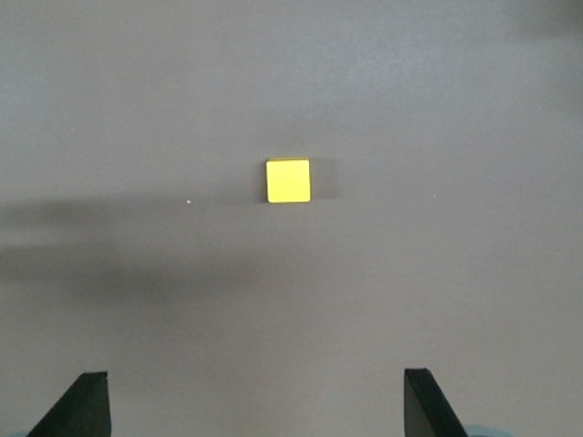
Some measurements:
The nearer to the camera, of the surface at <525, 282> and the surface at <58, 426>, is the surface at <58, 426>.
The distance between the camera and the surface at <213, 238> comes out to 25.6 in.
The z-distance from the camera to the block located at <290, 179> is 22.9 in.
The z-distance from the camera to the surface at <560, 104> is 23.7 in.
